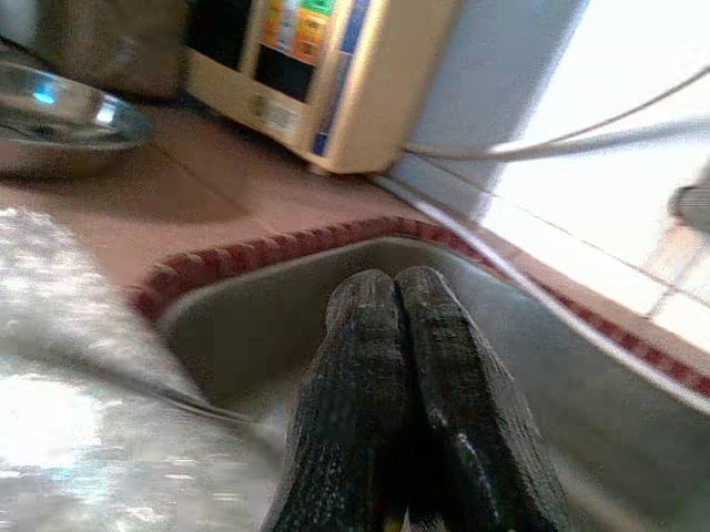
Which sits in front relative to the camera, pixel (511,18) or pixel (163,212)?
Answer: pixel (163,212)
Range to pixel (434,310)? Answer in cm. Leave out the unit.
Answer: 7.3
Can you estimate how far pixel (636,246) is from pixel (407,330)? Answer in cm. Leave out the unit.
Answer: 42.8
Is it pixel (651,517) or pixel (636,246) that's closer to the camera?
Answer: pixel (651,517)
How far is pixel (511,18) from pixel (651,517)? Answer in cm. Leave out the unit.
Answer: 46.4
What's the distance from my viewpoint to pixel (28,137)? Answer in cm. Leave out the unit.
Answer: 28.2
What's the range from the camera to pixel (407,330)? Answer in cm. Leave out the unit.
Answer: 7.1
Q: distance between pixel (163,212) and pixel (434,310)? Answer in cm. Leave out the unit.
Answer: 24.6
